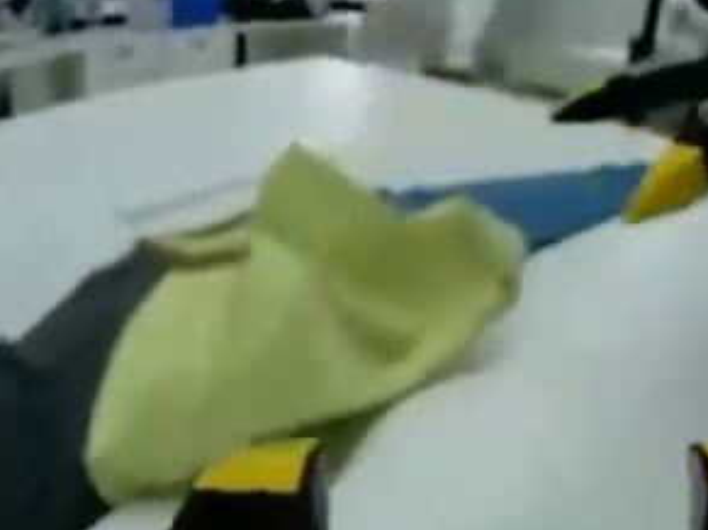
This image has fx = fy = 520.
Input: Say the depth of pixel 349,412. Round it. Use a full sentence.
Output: From the lens, pixel 349,412 is about 0.2 m away.
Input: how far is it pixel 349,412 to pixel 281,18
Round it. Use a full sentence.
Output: distance from pixel 349,412 to pixel 281,18 is roughly 2.8 m
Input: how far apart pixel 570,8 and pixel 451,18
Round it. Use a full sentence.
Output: Going straight from pixel 570,8 to pixel 451,18 covers 1.2 m.
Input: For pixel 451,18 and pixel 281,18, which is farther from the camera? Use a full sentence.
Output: Given pixel 451,18 and pixel 281,18, the farther one from the lens is pixel 451,18.
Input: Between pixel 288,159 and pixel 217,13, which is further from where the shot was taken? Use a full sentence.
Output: Of the two, pixel 217,13 and pixel 288,159, the farther is pixel 217,13.
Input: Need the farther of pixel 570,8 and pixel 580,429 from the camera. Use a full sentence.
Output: As for pixel 570,8 and pixel 580,429, the farther away is pixel 570,8.
